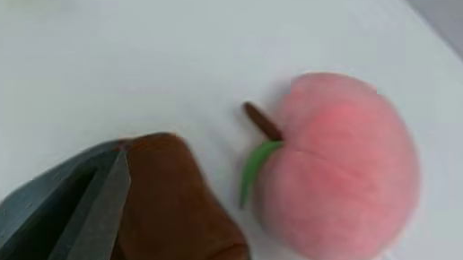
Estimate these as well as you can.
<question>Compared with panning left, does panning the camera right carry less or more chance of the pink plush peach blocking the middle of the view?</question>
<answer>more</answer>
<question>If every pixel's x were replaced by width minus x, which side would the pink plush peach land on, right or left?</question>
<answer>left</answer>
